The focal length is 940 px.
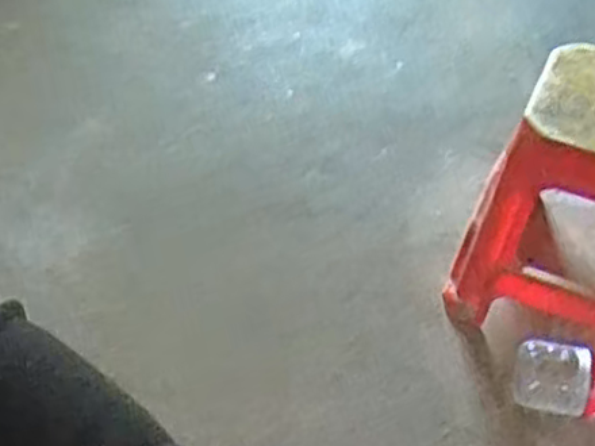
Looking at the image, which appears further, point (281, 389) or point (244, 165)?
point (244, 165)

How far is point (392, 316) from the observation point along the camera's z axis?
1.373 m

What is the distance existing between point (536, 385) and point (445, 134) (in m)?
0.587

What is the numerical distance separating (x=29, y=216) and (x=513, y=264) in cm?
73.0

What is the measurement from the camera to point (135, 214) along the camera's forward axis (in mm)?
1476

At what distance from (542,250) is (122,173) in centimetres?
70.7

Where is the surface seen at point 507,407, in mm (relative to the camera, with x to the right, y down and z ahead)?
(283, 249, 1260)

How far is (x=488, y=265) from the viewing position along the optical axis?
1.323 metres

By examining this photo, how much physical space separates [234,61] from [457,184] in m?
0.553

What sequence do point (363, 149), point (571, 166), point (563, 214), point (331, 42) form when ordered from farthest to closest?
point (331, 42)
point (363, 149)
point (563, 214)
point (571, 166)

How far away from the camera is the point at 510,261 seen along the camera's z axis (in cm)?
131.0

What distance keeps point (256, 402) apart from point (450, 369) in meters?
0.278

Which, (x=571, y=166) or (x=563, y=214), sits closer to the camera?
(x=571, y=166)

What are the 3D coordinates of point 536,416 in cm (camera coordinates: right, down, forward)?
(31.6, 25.7, 124.0)

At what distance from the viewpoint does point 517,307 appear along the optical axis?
4.362 ft

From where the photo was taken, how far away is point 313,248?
4.888ft

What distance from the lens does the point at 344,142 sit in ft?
5.405

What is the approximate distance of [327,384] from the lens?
4.257 feet

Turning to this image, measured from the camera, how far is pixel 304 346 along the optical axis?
1.344m

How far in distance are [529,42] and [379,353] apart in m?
0.859

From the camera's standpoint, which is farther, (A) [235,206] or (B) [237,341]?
(A) [235,206]

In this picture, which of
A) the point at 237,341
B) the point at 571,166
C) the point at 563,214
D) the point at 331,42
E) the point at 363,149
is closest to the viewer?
the point at 571,166

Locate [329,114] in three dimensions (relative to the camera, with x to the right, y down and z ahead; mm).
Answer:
(58, -198, 1701)
